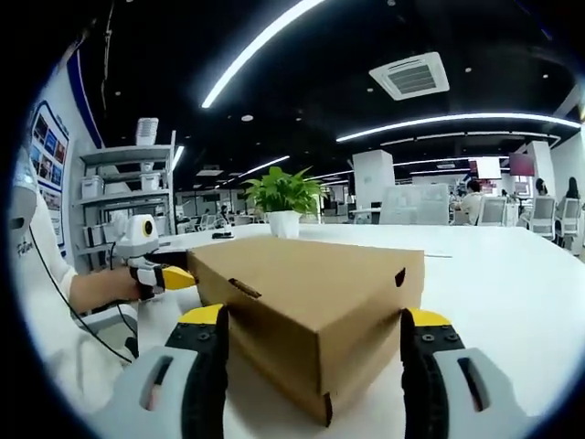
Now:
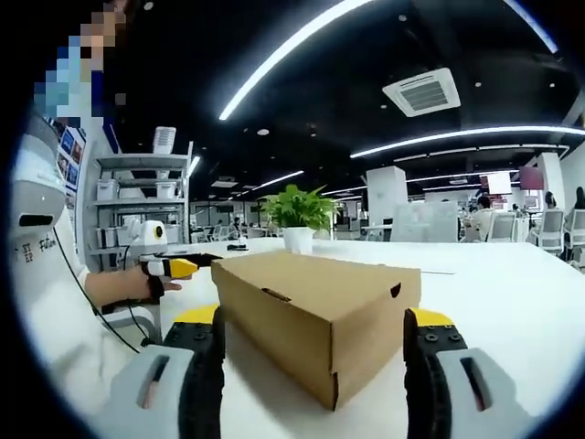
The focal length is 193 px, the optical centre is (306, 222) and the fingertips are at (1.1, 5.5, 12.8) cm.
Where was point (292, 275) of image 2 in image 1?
[276, 262]
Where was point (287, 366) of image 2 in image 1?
[273, 376]
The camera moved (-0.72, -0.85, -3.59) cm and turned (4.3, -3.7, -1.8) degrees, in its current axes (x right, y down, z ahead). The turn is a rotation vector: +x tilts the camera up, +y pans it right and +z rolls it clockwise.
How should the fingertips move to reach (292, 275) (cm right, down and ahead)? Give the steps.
Same point in image 1: (276, 262)
Lens distortion: small
Corrected for the turn = (276, 262) rotated by (-4.3, 3.7, 1.8) degrees = (287, 276)
Parallax in x = 287 − 292 = -5 px, too small to triangulate
Estimated depth ≈ 21.2 cm
Right of the camera ≈ -1.7 cm
Down from the camera ≈ 6.0 cm
From the fingertips = (right, down, depth) − fingertips = (-1.7, 6.0, 21.2) − (1.1, 5.5, 12.8) = (-2.8, 0.5, 8.4) cm
Between the fingers? no
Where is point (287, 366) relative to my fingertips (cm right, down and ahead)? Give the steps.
Same point in image 1: (273, 376)
Lens distortion: too large to triangulate
Estimated depth ≈ 14.8 cm
Right of the camera ≈ -1.9 cm
Down from the camera ≈ 13.9 cm
From the fingertips = (right, down, depth) − fingertips = (-1.9, 13.9, 14.8) − (1.1, 5.5, 12.8) = (-3.0, 8.4, 2.0) cm
Between the fingers? no
